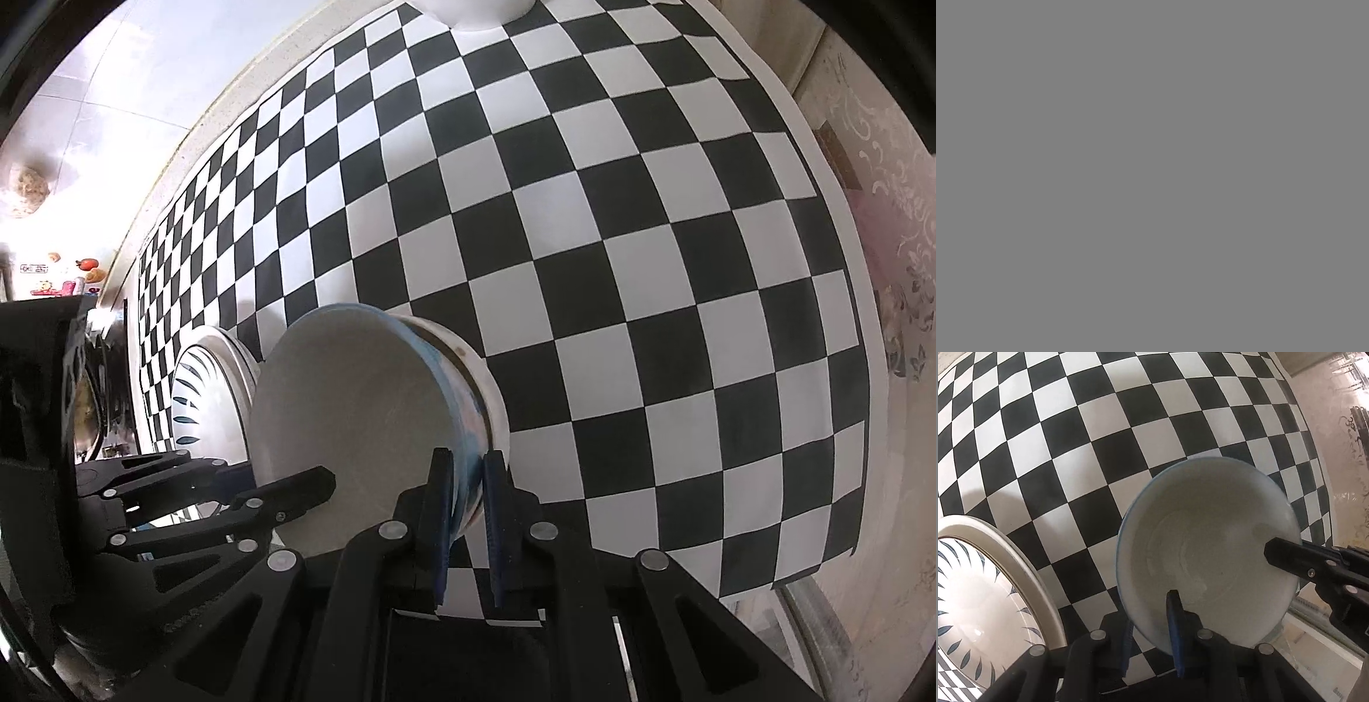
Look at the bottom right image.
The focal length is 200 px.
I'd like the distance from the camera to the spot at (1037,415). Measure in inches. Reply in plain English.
5.8 inches from the camera.
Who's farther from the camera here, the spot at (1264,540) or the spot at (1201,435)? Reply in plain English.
The spot at (1201,435) is deeper.
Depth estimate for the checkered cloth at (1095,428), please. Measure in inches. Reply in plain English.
It's 6.3 inches away.
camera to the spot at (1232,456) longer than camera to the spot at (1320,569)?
yes
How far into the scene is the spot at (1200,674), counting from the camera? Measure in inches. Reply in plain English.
It's roughly 2.3 inches from the lens.
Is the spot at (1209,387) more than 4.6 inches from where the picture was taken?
yes
